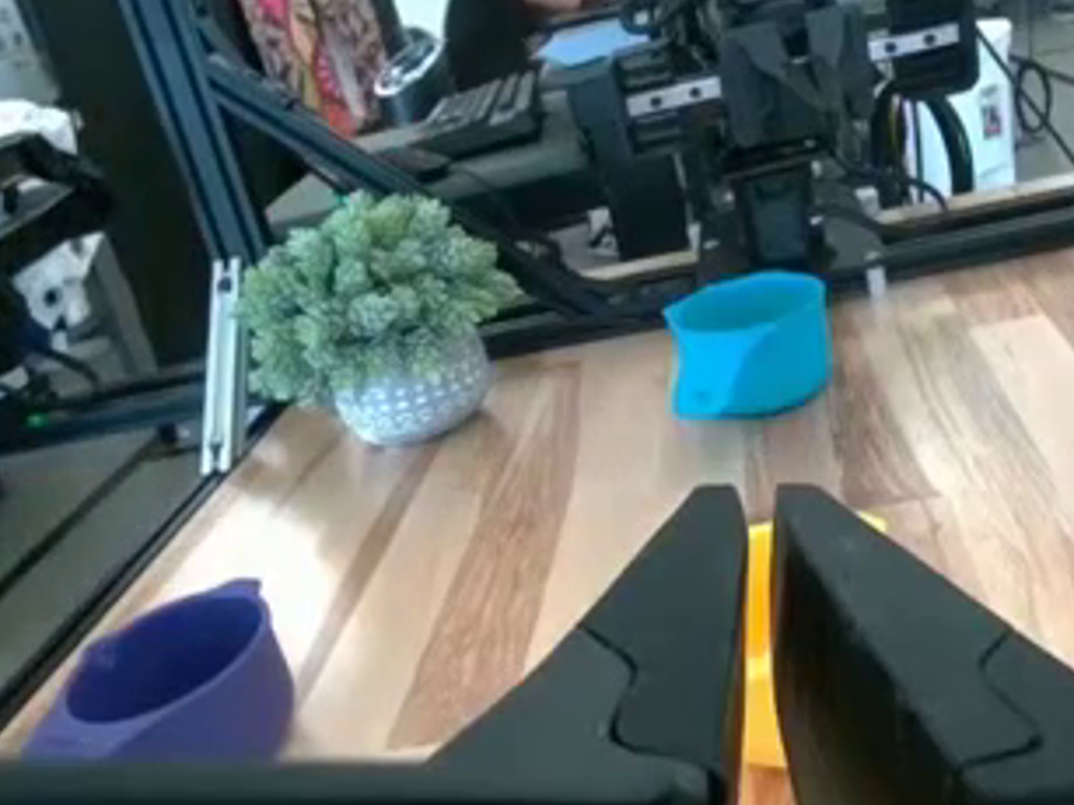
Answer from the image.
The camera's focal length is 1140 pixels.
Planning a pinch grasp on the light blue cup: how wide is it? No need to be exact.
I'd put it at 8 centimeters.

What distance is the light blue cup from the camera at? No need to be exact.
Estimated at 64 centimeters.

